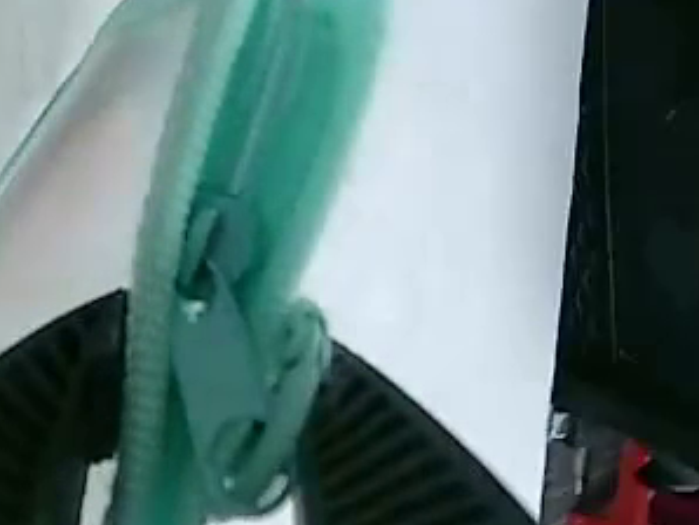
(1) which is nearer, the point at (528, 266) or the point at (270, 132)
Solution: the point at (270, 132)
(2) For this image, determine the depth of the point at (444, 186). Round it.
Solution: 49 centimeters
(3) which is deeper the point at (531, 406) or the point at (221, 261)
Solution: the point at (531, 406)
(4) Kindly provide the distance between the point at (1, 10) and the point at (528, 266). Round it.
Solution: 32 centimeters
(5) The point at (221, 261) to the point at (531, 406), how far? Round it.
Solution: 47 centimeters
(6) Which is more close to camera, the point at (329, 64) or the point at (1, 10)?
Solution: the point at (329, 64)
